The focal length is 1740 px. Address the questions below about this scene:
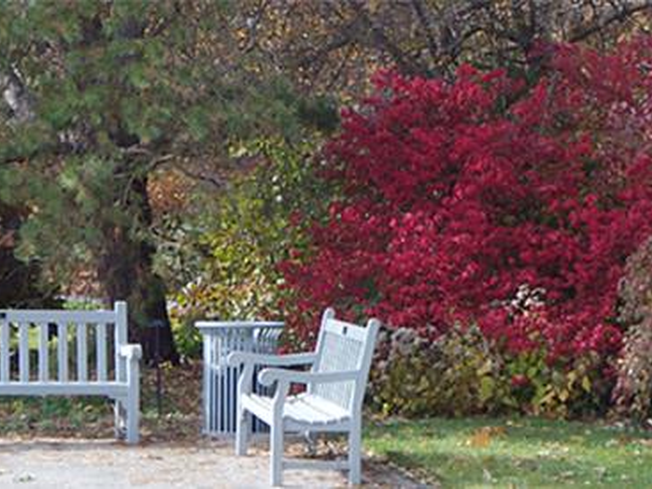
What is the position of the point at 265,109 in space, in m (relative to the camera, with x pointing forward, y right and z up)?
(12.28, -0.43, 0.95)

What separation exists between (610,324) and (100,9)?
429 cm

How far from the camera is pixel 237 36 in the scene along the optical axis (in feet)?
49.1

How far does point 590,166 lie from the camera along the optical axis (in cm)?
1330

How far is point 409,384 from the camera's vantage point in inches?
497

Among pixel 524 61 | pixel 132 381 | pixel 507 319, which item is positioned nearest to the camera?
pixel 132 381

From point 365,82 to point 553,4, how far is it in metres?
1.87

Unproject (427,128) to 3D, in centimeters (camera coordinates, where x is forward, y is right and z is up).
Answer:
(1326, 77, 88)

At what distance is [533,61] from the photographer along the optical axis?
1548 cm

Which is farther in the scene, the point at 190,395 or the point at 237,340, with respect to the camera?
the point at 190,395

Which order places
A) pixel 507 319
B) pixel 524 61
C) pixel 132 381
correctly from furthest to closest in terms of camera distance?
pixel 524 61 > pixel 507 319 > pixel 132 381

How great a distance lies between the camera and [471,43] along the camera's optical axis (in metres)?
16.1

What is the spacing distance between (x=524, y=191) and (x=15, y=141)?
3.78 metres

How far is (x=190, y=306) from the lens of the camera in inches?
682

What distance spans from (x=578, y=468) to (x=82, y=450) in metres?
2.86

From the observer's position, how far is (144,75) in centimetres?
1165

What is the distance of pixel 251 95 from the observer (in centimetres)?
1233

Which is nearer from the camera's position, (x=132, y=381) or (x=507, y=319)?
(x=132, y=381)

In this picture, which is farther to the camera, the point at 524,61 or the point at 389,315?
the point at 524,61

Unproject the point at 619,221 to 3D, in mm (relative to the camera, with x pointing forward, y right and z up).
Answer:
(12411, 2083, 164)

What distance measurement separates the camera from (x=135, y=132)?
11769mm

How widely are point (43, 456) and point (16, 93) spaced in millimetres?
3329

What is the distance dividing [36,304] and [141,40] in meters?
3.17
